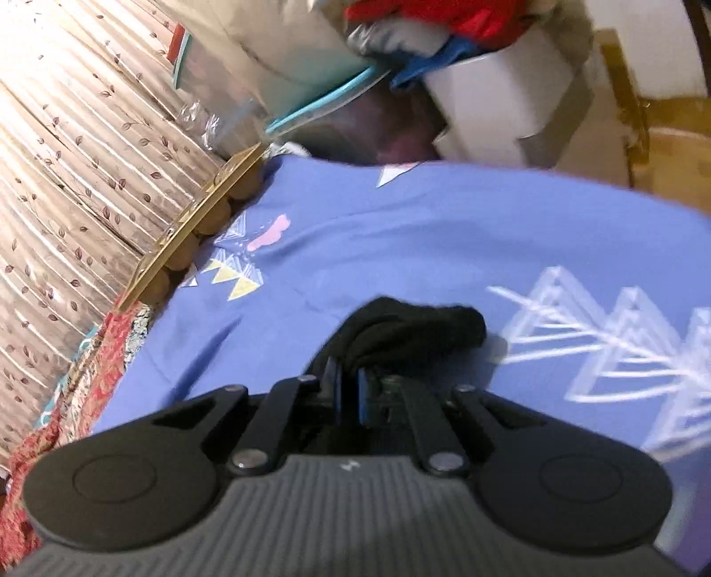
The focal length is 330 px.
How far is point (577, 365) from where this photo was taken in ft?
0.396

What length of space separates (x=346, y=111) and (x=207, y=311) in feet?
1.177

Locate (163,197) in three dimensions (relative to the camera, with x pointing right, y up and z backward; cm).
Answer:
(-69.1, 32.8, -108.6)

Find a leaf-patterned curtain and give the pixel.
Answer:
[67,147]

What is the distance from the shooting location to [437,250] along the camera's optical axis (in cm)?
22.4

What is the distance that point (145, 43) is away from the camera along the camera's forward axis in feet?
2.682

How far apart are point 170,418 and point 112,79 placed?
1360mm

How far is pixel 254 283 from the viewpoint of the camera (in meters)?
0.389

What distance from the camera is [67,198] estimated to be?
88.9 centimetres

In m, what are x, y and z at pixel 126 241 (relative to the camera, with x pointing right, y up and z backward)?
(-0.853, 0.167, -1.073)

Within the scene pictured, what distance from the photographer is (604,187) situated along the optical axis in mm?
155

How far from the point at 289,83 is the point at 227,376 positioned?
1.531ft

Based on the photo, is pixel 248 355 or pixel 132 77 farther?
pixel 132 77

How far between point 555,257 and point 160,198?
127.2cm

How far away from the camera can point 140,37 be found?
800 mm

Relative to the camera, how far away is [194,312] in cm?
48.5

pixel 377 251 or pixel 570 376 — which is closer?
pixel 570 376

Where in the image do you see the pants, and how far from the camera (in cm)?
(413, 329), 12.9 cm

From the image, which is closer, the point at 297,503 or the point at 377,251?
the point at 297,503
